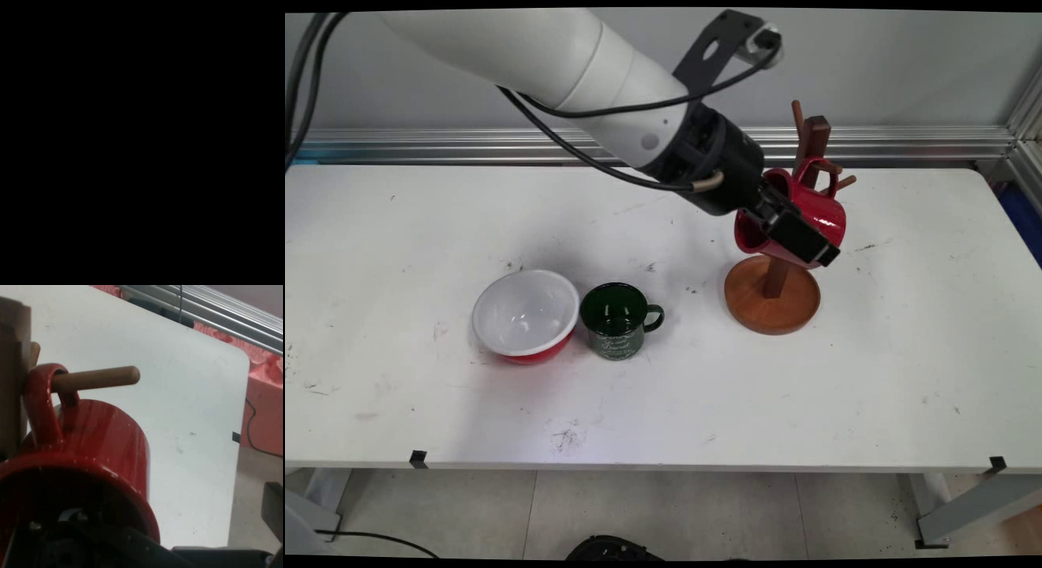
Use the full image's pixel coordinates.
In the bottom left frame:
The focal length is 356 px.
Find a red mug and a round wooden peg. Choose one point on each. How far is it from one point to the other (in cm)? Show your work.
Red mug: at (105, 444), depth: about 18.6 cm
Round wooden peg: at (105, 379), depth: about 17.5 cm
Difference across the image: about 3.3 cm
Depth difference = 18.6 - 17.5 = 1.1 cm
Distance = sqrt(difference across the image^2 + depth difference^2) = sqrt(3.3^2 + 1.1^2) = 3.5 cm
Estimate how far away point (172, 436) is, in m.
0.547
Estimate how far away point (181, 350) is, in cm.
65.8
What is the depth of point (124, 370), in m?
0.173
